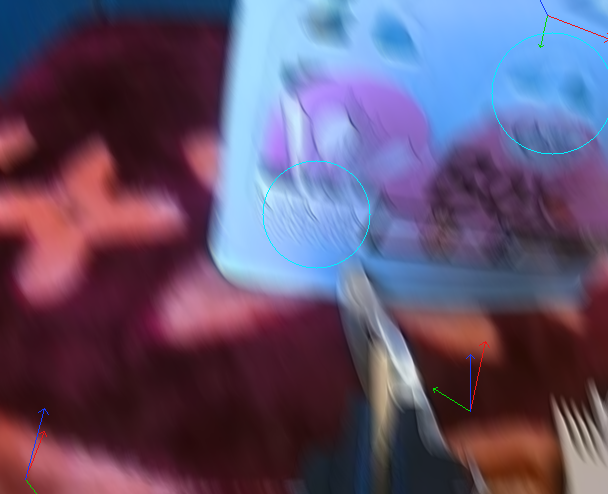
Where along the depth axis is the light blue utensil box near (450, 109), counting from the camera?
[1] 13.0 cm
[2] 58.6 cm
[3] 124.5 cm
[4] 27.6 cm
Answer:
[1]
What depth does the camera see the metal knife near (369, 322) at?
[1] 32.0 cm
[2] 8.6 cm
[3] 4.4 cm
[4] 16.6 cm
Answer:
[4]
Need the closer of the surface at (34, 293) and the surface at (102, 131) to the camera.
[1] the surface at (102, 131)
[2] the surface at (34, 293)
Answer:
[2]
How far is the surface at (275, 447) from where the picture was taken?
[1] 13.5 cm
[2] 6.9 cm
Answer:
[1]
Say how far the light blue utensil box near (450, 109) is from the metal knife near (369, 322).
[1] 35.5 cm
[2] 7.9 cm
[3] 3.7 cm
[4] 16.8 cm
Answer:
[2]
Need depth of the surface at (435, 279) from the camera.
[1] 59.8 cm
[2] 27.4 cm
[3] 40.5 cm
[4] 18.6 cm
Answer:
[4]
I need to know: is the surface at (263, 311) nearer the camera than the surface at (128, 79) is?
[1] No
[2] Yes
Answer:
[2]
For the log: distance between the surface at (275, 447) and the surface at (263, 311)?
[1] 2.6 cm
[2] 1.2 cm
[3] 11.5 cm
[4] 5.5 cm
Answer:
[4]
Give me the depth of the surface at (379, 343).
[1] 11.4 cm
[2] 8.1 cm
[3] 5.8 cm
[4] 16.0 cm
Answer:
[4]
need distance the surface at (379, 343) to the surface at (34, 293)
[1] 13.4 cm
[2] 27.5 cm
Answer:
[1]
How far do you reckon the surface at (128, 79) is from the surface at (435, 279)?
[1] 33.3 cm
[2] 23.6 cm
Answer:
[2]
